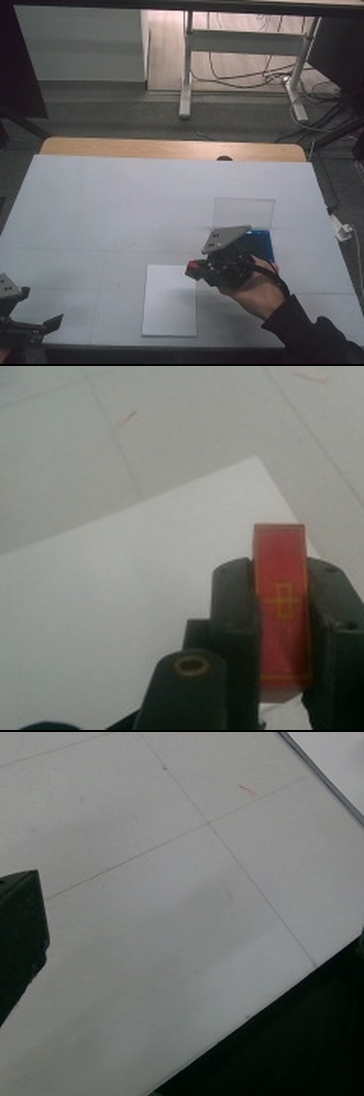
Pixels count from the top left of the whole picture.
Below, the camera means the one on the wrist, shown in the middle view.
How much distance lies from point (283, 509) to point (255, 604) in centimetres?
12.1

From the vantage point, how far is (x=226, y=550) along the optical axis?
19.3 centimetres

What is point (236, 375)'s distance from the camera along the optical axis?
24.8 centimetres

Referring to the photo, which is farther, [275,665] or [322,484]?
[322,484]

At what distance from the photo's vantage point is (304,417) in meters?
0.227

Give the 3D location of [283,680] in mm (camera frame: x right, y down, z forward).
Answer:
(20, 26, 83)

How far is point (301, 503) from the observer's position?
20.2 cm

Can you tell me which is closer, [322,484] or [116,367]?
[322,484]

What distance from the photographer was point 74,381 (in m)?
0.262

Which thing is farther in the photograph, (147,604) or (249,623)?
(147,604)

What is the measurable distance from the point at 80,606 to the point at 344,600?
13.0 centimetres

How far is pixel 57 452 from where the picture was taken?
23.8 cm

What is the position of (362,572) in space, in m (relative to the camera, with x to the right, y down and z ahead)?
(0.077, 0.010, 0.181)

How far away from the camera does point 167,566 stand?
0.193 meters

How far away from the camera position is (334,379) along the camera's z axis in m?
0.238

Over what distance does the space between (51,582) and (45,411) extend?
10.6 cm

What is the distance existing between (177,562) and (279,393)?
0.114 meters
